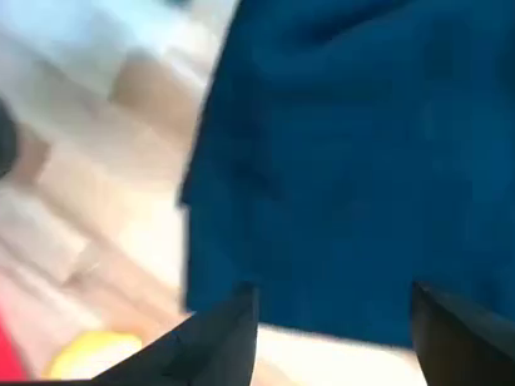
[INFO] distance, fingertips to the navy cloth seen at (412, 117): 5 in
